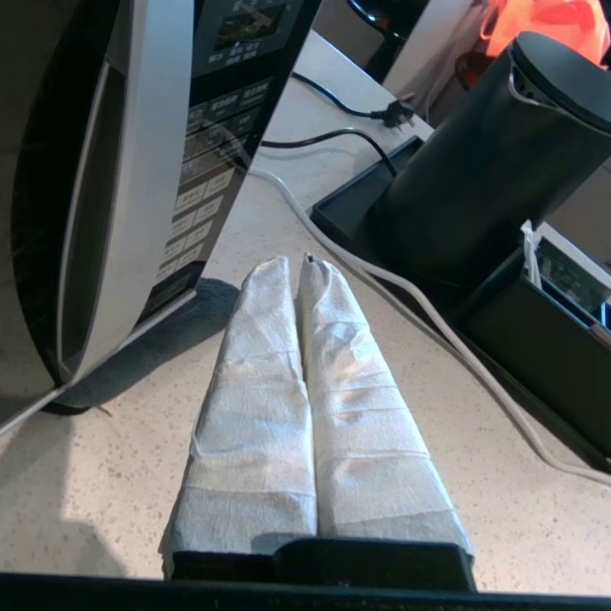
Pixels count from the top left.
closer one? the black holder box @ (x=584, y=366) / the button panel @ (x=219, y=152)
Going with the button panel.

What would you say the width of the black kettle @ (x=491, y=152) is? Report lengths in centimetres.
Somewhere near 11.5 cm.

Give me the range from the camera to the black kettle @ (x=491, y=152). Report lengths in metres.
The camera is 0.422 m from the black kettle @ (x=491, y=152).

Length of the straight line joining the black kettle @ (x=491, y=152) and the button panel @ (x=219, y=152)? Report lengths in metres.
Around 0.267 m.

